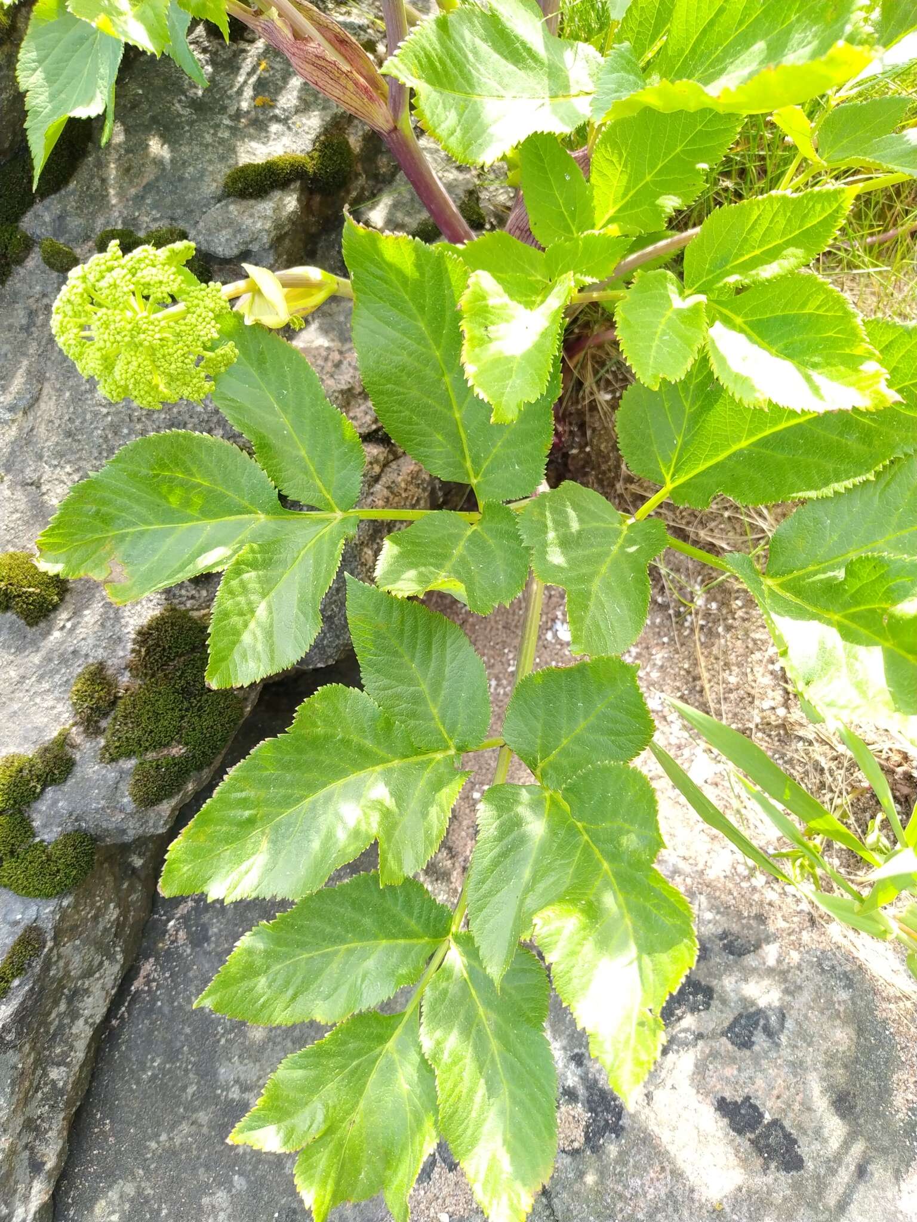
(1) Not the length, the width: how wide is the green umbel of flower buds in inches? Format: JSON
Solution: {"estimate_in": 2.4}
(2) Can you estimate how wide the green moss patch at (170, 710) actually is in inches? Format: JSON
Solution: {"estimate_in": 2.2}
(3) So how far away from us is the green moss patch at (170, 710) in this picture in inches? Format: JSON
Solution: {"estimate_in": 17.4}
